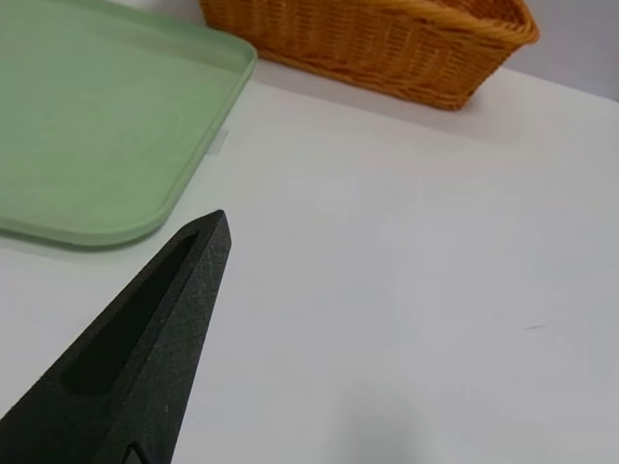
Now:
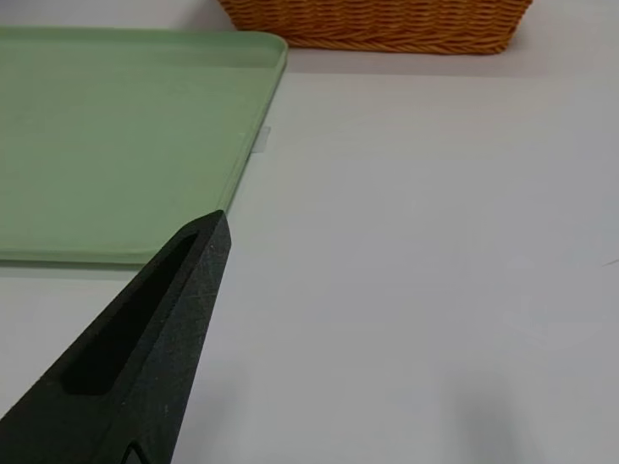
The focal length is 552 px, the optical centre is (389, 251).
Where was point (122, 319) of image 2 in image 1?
on the gripper
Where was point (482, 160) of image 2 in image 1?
[428, 208]
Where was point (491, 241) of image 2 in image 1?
[428, 287]
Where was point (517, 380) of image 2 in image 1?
[437, 424]
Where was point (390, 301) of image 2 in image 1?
[326, 328]
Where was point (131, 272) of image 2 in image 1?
[60, 250]
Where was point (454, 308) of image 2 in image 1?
[386, 345]
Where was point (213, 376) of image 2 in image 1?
hidden
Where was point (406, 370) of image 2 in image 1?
[333, 398]
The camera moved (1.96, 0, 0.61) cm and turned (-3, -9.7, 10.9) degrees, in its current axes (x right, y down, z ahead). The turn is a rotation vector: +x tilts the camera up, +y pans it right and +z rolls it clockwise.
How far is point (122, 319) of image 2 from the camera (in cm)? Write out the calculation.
Match in image 1: it moves with the camera, so can't triangulate
Depth by eye ≈ 8.7 cm
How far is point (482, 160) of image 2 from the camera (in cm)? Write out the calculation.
Match in image 1: (428, 208)
Lens distortion: small
With the camera's turn undone = (428, 208) rotated by (3, 9.7, -10.9) degrees = (512, 162)
Shift in x = 512 - 482 = 30 px
Pixels from centre = 512 - 389 = 123 px
Depth = (focal length * move right - pixels from centre * move ahead) / shift = (552 * 1.96 - 123 * 0.61) / 30 = (1081.92 - 75.03) / 30 = 1006.89 / 30 = 33.6 cm
